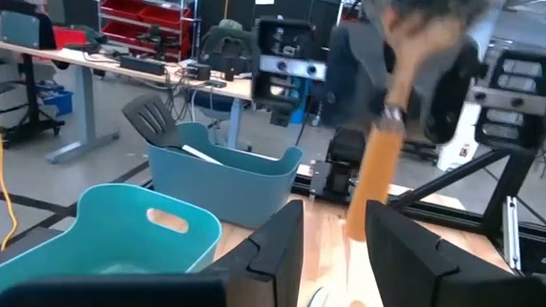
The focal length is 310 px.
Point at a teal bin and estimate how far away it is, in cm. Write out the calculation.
Pixel: (241, 189)
Opposite edges: (149, 157), (290, 192)
Apparent size = √((290 − 149)² + (192 − 157)²) = 145 px
Physical size ≈ 24.8 cm
Depth = focal length × physical size ÷ apparent size = 310 × 24.8 ÷ 145 = 53.0 cm
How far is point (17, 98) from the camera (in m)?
2.30
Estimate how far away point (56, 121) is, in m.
2.71
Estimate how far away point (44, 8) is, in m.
2.25
